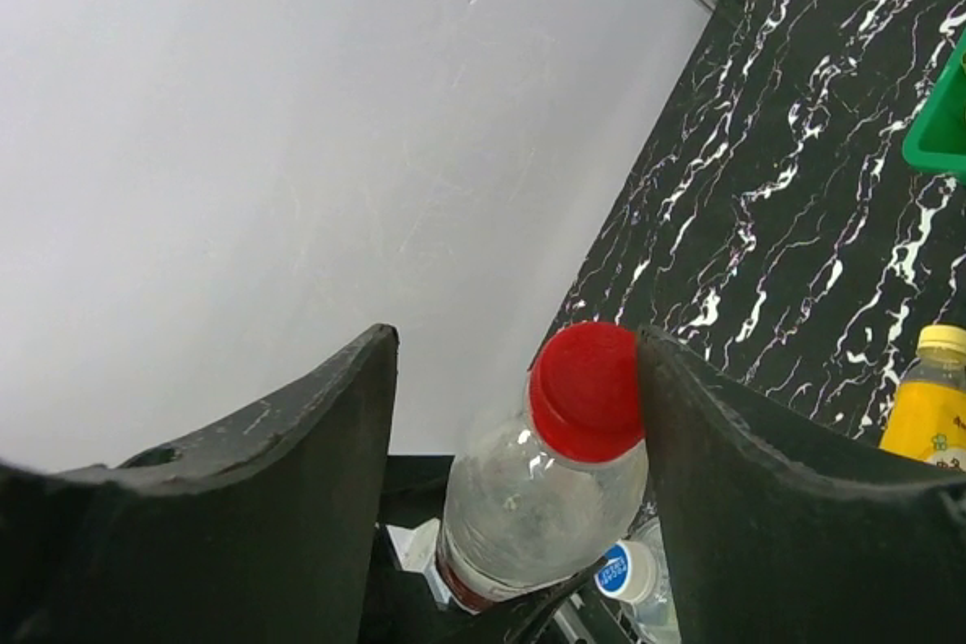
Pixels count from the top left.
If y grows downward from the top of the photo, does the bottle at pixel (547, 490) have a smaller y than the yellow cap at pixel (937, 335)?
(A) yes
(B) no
B
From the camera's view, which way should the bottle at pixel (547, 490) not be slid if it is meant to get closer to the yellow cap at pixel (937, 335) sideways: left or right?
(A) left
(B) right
A
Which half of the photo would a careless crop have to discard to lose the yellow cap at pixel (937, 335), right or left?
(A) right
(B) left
A
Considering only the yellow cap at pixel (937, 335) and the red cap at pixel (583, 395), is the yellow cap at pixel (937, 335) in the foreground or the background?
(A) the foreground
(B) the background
B
